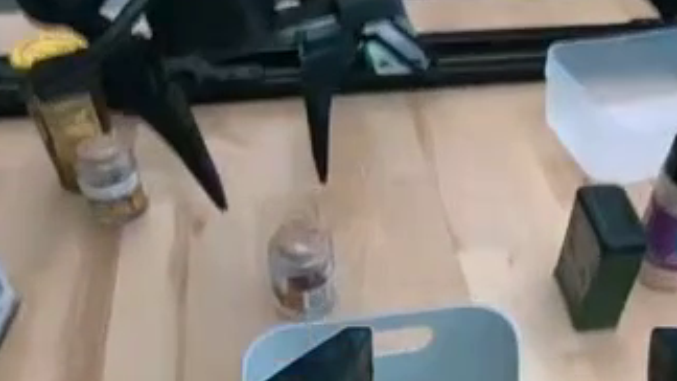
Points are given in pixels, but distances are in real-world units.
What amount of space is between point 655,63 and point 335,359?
620 mm

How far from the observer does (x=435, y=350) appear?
1.196ft

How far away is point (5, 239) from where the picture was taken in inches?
20.15

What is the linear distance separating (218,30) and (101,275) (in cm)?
22.8

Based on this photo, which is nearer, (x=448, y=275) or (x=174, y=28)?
(x=174, y=28)

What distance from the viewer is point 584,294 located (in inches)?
16.00

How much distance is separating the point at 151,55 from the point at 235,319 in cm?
18.0

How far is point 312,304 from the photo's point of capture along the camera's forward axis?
1.431 ft

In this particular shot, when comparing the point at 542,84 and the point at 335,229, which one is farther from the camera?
the point at 542,84

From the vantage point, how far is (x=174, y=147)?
0.367 metres

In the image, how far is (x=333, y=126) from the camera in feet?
1.970

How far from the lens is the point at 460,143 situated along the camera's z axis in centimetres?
57.9

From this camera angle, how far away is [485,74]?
640 mm

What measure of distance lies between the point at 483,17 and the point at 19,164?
46.8 cm

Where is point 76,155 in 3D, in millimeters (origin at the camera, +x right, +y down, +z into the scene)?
(-175, -22, 493)

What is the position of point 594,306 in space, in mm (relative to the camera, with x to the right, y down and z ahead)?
(163, 74, 409)

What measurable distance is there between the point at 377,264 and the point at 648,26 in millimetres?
433

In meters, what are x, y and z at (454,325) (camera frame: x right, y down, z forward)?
(0.062, 0.072, 0.354)

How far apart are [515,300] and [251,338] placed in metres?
0.176

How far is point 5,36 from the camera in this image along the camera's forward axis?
28.19 inches

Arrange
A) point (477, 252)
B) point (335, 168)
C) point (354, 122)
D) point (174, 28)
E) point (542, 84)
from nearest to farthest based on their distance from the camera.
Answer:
point (174, 28) < point (477, 252) < point (335, 168) < point (354, 122) < point (542, 84)

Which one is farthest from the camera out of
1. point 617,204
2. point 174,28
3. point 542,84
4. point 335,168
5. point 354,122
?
point 542,84

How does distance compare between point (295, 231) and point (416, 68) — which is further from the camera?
point (416, 68)
